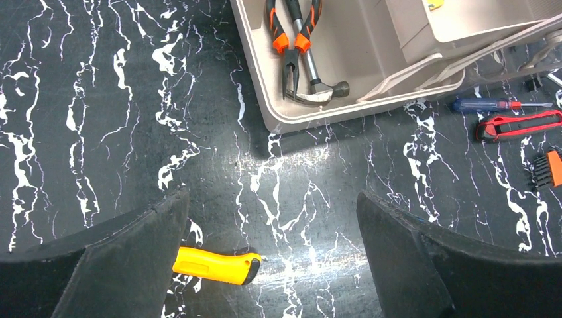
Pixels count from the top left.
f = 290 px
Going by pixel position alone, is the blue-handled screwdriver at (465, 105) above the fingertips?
yes
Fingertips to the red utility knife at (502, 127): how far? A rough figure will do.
0.42 meters
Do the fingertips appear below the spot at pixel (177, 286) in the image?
no
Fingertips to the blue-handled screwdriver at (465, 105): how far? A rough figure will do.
0.39 meters
